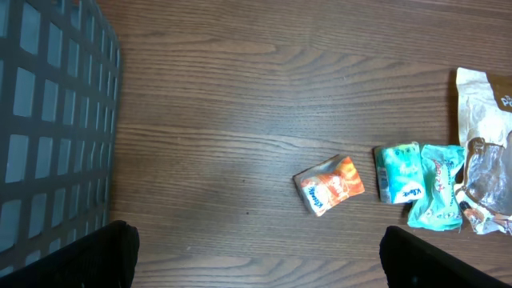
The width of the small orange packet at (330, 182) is 0.053 m.
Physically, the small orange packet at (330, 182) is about 0.077 m in length.
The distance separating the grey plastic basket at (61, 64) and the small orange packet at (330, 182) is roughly 0.282 m.
